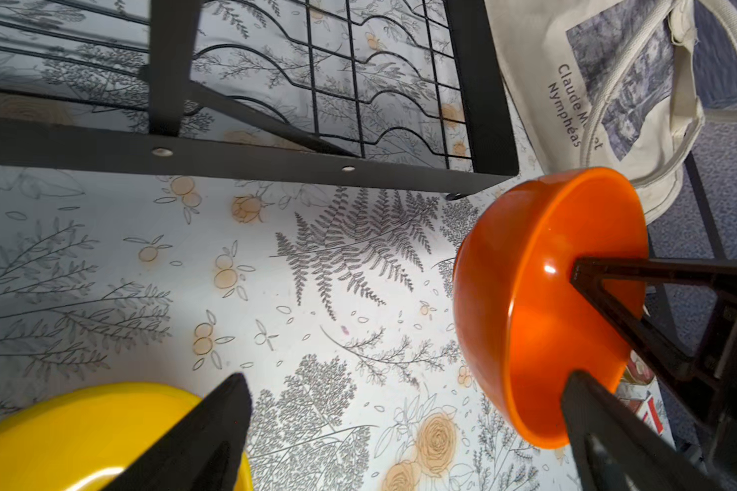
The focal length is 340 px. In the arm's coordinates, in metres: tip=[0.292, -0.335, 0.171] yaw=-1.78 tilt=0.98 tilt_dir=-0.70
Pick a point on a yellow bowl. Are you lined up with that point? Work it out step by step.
Yellow bowl: at (62, 447)
Going straight down, the gripper lands at: (266, 355)
Offset right in the image ≈ -0.081 m
Offset up in the image ≈ -0.022 m
Image right, in the arm's axes = (cos(yaw), sin(yaw)) = (cos(-1.78), sin(-1.78)) = (-0.208, -0.978)
Image up, in the arm's axes = (-sin(yaw), cos(yaw)) = (0.978, -0.208)
Move = offset right * image right + offset up * image up = -0.081 * (-0.208, -0.978) + (-0.022) * (0.978, -0.208) = (-0.005, 0.084) m
Goal = tip + move = (0.292, -0.335) + (-0.005, 0.084) = (0.287, -0.251) m
Length of the move = sqrt((-0.005)^2 + 0.084^2) = 0.084 m
Lined up (within 0.02 m)? 0.084 >= 0.02, so no
